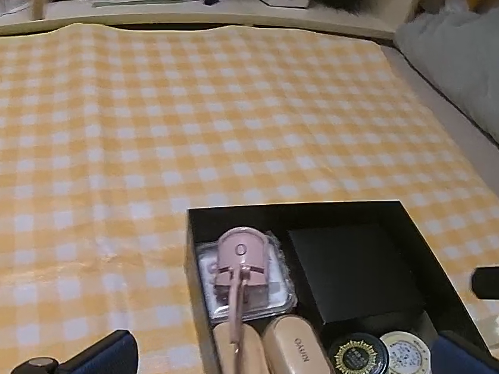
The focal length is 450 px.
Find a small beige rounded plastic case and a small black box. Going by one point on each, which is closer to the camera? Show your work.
Small beige rounded plastic case: pixel (300, 367), depth ≈ 29.4 cm
Small black box: pixel (386, 219), depth ≈ 41.0 cm
Compare the depths: 29.4 < 41.0
Closer: small beige rounded plastic case
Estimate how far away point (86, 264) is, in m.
0.354
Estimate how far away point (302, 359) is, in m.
0.299
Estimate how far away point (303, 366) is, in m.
0.295
